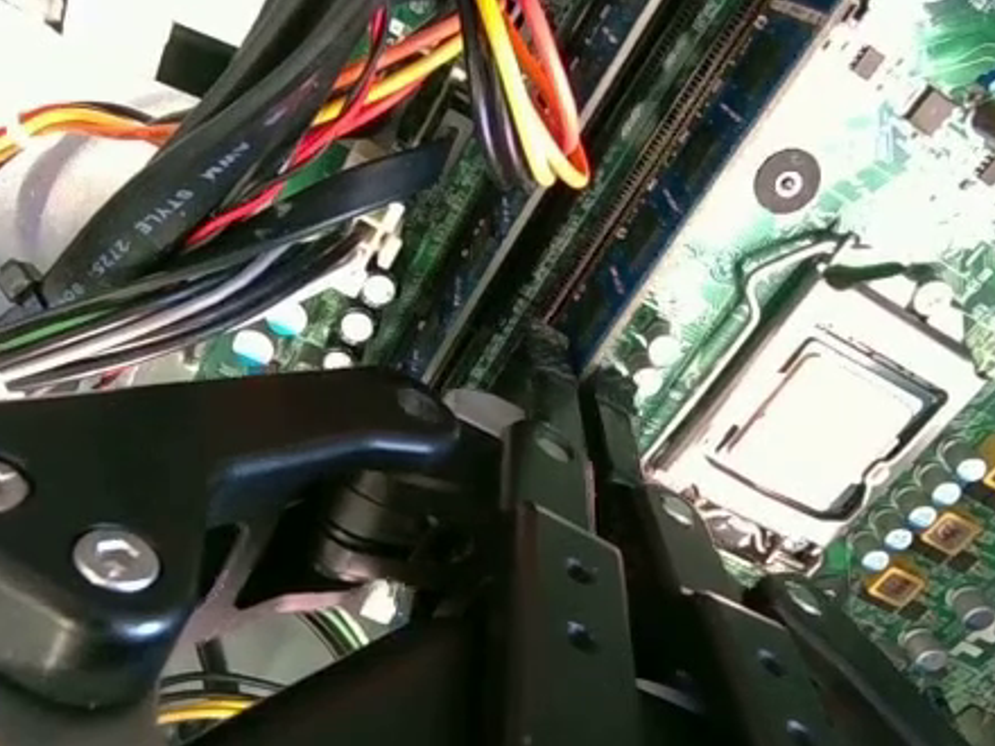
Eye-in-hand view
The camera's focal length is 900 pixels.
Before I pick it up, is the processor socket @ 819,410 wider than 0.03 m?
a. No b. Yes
b
